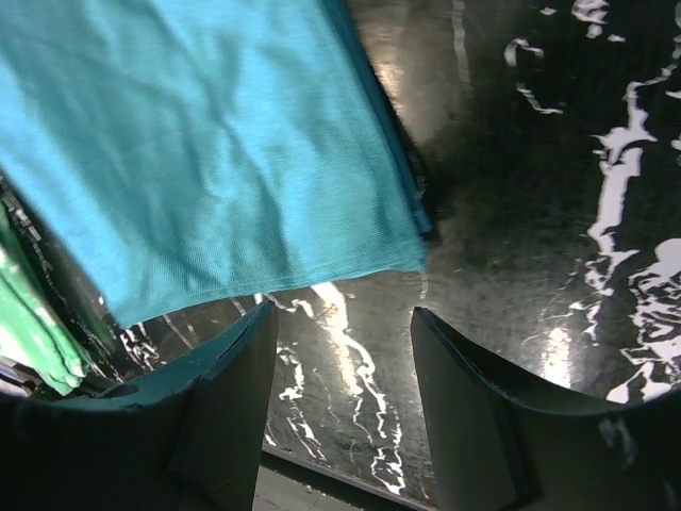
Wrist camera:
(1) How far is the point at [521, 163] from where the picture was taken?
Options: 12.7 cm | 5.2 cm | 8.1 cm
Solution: 12.7 cm
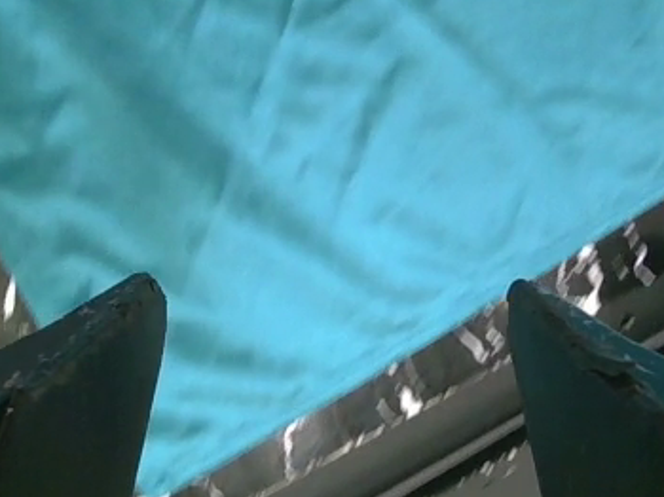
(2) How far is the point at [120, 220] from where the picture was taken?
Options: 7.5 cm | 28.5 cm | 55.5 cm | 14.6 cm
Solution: 28.5 cm
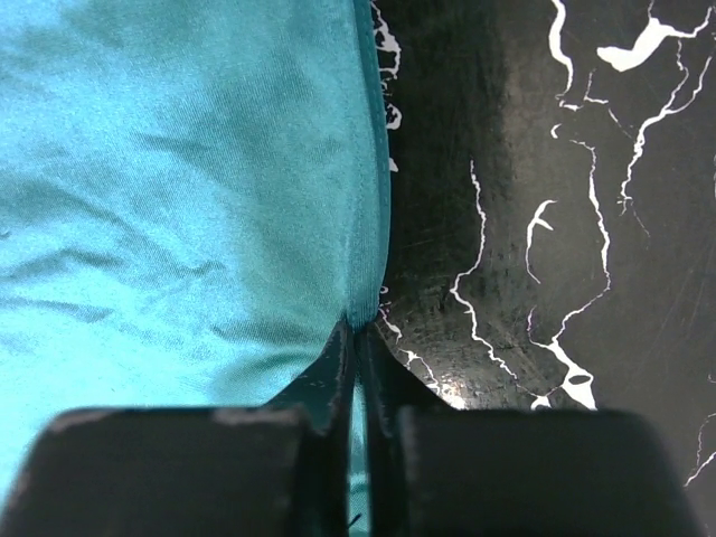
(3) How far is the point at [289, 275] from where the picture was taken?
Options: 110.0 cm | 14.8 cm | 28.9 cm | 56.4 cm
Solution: 14.8 cm
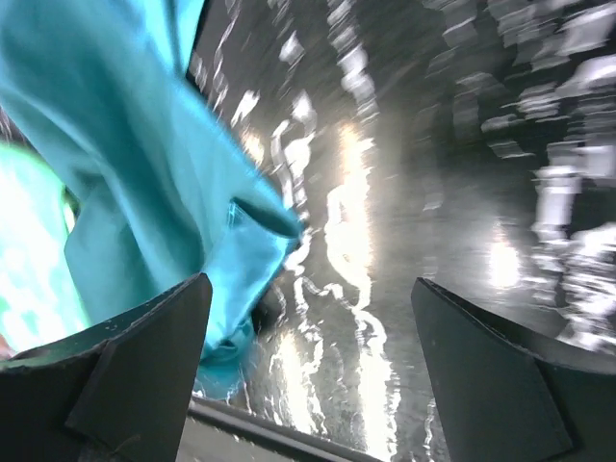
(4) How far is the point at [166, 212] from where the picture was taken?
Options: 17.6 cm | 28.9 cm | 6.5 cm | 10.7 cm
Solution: 28.9 cm
